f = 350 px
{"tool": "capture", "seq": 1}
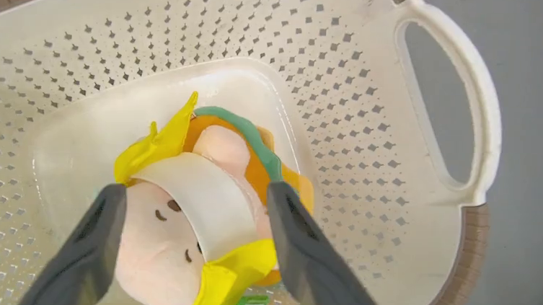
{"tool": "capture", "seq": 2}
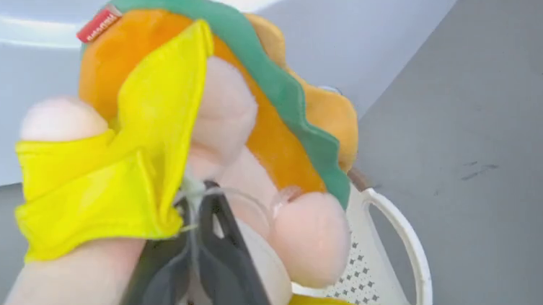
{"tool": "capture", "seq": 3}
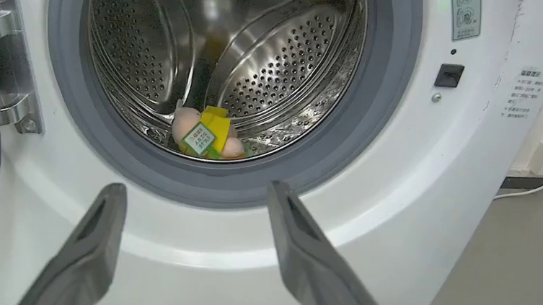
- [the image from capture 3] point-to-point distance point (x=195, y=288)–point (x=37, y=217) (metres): 0.214
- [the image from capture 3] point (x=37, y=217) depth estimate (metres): 0.351
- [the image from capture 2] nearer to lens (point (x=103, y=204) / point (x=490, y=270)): point (x=103, y=204)
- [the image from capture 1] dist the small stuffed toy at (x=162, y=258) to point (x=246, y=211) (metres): 0.056
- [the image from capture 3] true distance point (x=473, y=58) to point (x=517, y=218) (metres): 0.852
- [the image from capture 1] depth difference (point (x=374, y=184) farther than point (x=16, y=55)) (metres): 0.081
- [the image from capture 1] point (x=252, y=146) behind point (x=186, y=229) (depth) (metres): 0.073
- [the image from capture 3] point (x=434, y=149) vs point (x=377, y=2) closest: point (x=377, y=2)
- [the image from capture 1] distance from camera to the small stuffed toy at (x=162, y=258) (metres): 0.169
